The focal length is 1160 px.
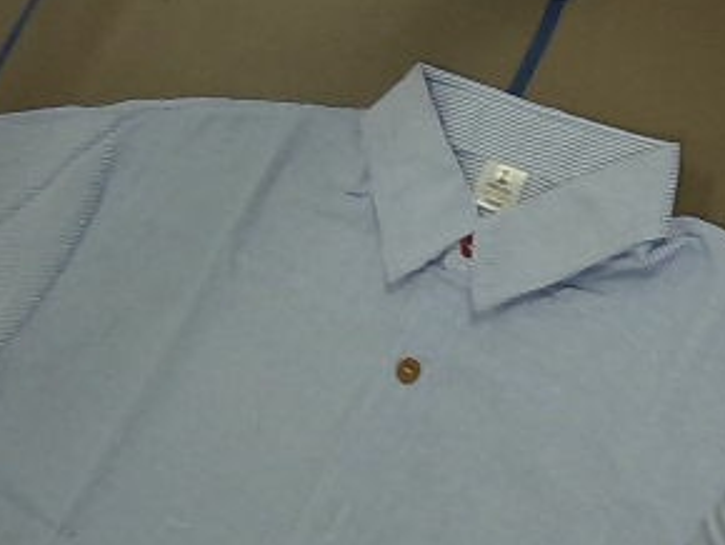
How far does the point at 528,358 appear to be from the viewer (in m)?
0.541

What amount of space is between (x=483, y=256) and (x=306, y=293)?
0.346 ft

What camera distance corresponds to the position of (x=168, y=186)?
27.63 inches

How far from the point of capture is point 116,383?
66.2 cm

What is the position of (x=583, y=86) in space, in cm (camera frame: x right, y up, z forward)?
(11.3, 9.5, 58.3)

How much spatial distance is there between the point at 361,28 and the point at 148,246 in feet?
0.584

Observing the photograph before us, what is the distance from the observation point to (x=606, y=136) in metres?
0.564

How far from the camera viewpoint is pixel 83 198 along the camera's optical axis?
73.2 cm

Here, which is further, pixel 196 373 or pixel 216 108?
pixel 216 108

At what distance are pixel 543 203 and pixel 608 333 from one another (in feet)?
0.251

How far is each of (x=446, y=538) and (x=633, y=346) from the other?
12.3 cm

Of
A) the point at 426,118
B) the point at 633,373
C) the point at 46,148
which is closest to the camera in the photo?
the point at 633,373

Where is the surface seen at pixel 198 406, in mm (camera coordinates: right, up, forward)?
(-87, -71, 628)

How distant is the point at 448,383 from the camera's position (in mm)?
557

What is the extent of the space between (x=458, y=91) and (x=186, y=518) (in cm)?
26.5

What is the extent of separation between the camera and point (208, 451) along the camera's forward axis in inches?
24.17

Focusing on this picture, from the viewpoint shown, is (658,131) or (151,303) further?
(151,303)

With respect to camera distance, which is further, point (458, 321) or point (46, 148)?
point (46, 148)

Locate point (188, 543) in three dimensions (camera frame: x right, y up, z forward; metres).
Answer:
(-0.088, -0.138, 0.598)

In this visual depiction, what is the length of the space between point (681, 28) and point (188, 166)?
300 mm

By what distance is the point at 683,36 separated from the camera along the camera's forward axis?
564mm

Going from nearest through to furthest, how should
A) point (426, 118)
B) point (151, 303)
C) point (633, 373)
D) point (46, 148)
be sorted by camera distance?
1. point (633, 373)
2. point (426, 118)
3. point (151, 303)
4. point (46, 148)

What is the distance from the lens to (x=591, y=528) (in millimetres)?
494
